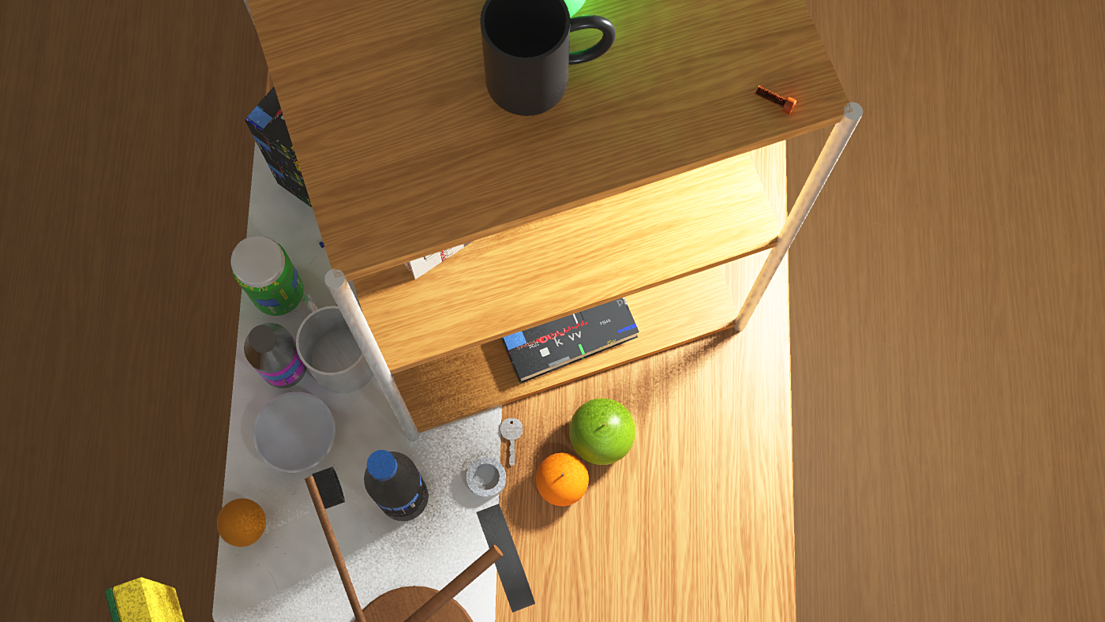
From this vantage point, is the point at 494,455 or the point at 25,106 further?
the point at 25,106

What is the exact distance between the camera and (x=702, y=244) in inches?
52.80

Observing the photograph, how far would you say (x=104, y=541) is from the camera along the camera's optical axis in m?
2.426

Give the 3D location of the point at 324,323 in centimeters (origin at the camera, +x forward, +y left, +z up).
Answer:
(160.2, 27.7, -1.5)

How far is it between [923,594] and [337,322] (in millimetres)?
1332

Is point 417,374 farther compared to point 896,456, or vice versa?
point 896,456

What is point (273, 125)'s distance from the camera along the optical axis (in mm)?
1511

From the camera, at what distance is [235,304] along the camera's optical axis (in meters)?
2.555

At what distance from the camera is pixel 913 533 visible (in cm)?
244.0

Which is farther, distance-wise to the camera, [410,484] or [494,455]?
[494,455]

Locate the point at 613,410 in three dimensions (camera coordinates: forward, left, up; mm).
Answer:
(1553, -72, -118)

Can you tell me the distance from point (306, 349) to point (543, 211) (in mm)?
655

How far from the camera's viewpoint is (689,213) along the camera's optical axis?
1350 mm

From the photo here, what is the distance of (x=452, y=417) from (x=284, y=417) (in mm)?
207

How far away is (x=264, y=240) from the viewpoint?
1.544 m

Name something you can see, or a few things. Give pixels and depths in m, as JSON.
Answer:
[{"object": "mug", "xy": [533, 38], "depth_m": 1.052}, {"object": "jar", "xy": [267, 275], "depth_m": 1.532}]

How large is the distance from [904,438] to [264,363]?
139.8 cm

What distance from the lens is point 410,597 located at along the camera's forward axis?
154.3cm
